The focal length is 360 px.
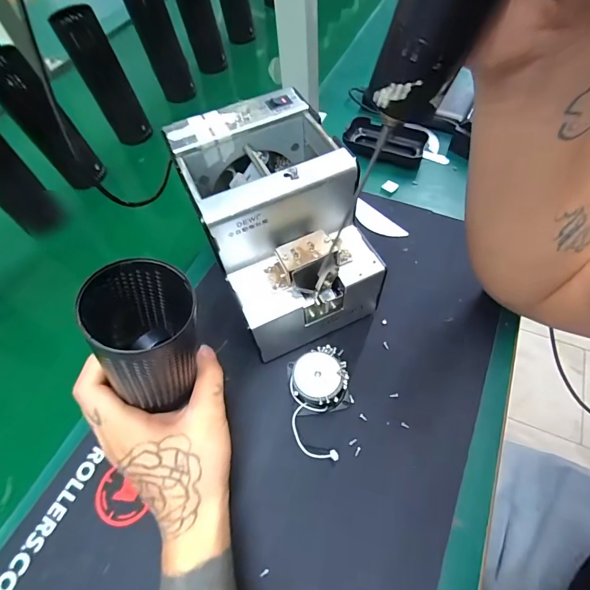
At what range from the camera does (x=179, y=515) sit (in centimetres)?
21.8

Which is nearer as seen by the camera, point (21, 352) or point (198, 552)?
point (198, 552)

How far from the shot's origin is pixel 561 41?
142 millimetres

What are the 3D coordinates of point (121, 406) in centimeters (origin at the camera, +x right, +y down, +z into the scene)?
(-10.9, 7.0, 22.6)

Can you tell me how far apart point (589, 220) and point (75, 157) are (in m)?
0.582

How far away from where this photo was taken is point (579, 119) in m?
0.175

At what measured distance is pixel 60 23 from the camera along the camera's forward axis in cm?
44.8

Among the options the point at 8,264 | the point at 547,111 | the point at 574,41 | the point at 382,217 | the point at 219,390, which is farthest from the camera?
the point at 8,264

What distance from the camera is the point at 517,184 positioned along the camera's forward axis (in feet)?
0.689

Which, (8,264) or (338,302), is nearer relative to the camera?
(338,302)

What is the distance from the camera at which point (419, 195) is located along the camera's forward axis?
45.6cm

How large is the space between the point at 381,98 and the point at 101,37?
1.654ft

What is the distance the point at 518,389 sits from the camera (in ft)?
3.517

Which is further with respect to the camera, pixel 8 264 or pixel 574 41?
pixel 8 264

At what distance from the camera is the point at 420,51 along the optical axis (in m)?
0.137

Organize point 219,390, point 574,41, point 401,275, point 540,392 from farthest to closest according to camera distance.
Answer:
point 540,392, point 401,275, point 219,390, point 574,41

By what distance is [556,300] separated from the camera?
0.920ft

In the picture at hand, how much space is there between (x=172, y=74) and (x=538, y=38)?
62.5 cm

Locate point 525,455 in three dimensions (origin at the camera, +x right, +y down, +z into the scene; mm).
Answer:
(275, 192, 430)

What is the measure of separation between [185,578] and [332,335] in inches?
8.49

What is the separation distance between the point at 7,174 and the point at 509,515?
2.315 feet

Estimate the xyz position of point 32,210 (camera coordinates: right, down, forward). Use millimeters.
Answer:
(-346, -111, 476)

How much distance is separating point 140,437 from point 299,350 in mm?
165
